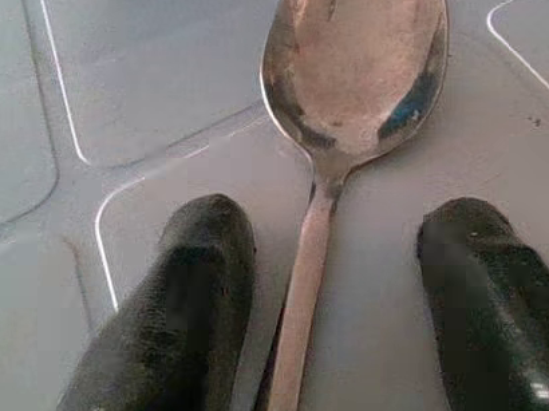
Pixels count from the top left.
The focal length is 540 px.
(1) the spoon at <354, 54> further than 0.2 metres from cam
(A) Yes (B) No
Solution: B
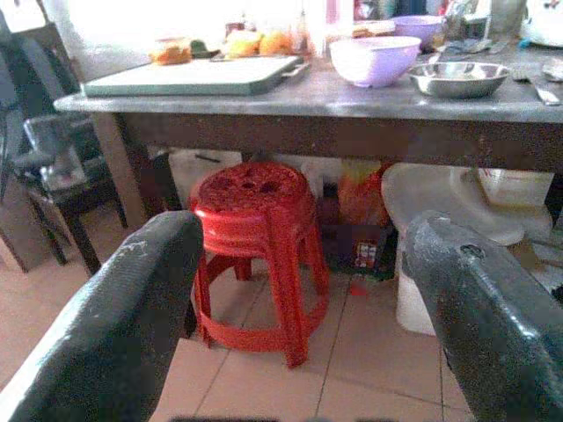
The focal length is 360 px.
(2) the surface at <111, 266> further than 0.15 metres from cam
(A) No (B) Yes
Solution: A
